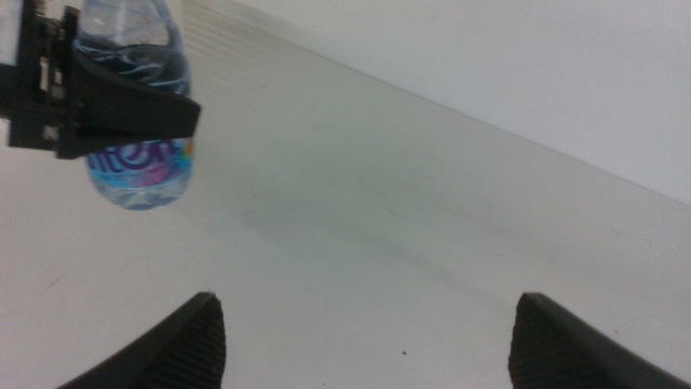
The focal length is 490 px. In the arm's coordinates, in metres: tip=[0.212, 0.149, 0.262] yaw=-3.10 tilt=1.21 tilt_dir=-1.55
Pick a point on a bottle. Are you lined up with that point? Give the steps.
Bottle: at (127, 38)
Where the gripper would land if lowered vertically: below the picture
Offset right in the picture ≈ -0.127 m
Offset up in the picture ≈ 0.190 m
Picture right, in the arm's axes = (cos(yaw), sin(yaw)) = (cos(-3.10), sin(-3.10)) = (-0.999, -0.042)
Picture up, in the arm's axes = (-sin(yaw), cos(yaw)) = (0.042, -0.999)
Move = offset right × picture right + offset up × picture up = -0.127 × (-0.999, -0.042) + 0.190 × (0.042, -0.999) = (0.135, -0.184) m
Target = tip + move = (0.212, 0.149) + (0.135, -0.184) = (0.347, -0.035) m
Distance to move = √(0.135² + (-0.184)²) = 0.228 m
Lined up (within 0.02 m)? 0.228 ≥ 0.02, so no
